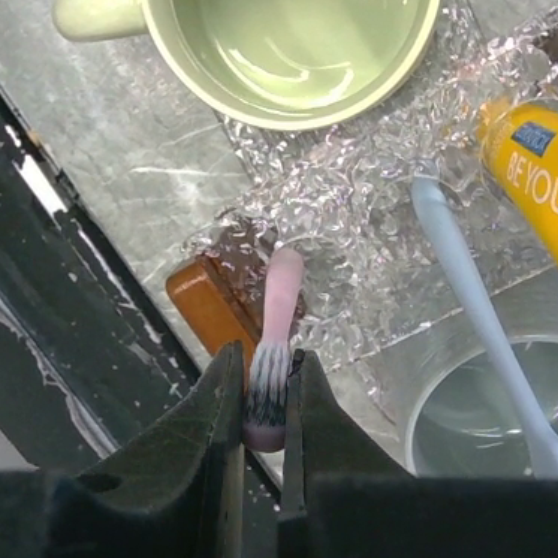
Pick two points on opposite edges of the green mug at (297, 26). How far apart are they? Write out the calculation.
True span ≈ 12.2 cm
Edge pixels: (56, 26), (433, 26)
Span in pixels = 433 - 56 = 377 px
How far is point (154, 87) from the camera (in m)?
0.295
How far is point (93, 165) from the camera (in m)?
0.312
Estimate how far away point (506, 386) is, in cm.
16.6
